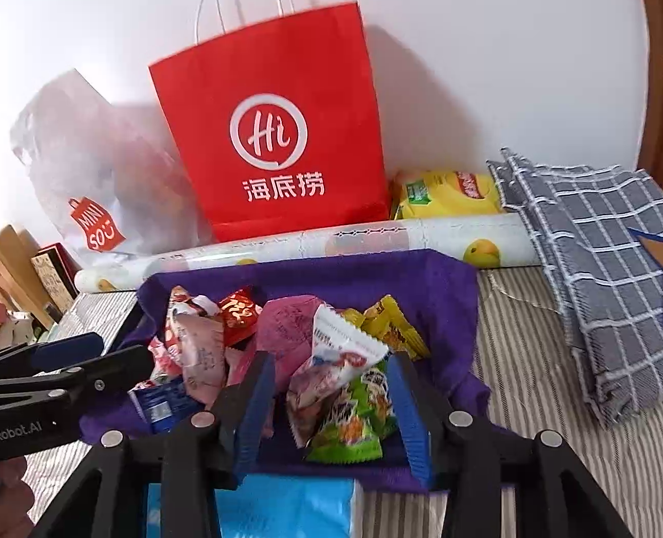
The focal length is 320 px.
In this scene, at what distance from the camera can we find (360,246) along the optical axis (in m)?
0.310

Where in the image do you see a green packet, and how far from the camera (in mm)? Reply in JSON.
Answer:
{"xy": [357, 415], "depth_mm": 164}

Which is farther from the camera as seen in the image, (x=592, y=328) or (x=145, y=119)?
(x=145, y=119)

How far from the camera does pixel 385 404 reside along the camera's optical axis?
0.179 m

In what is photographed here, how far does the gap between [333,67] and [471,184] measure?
228mm

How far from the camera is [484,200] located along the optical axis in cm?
34.9

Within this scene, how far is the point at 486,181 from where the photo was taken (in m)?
0.371

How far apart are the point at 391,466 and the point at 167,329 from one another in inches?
8.58

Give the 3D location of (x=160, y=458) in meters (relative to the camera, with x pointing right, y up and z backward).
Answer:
(-0.043, -0.047, -0.059)

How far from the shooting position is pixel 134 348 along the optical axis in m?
0.135

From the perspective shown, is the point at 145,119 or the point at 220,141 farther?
the point at 145,119

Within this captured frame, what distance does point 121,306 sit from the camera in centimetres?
37.4

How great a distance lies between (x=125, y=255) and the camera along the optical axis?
1.244ft

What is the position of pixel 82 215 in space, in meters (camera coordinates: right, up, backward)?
(-0.359, 0.080, -0.346)

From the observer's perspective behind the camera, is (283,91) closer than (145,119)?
Yes

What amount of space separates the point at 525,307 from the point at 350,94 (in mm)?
262

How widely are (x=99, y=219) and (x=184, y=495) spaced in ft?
1.434

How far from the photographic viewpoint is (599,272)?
0.217m
